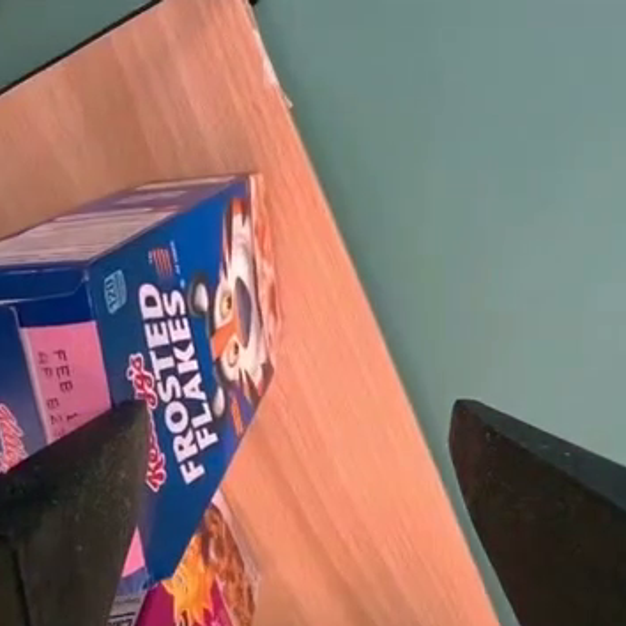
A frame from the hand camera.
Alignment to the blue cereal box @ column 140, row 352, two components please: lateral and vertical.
Left 3.2 centimetres, up 1.0 centimetres
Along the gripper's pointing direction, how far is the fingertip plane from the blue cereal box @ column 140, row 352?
1.1 centimetres
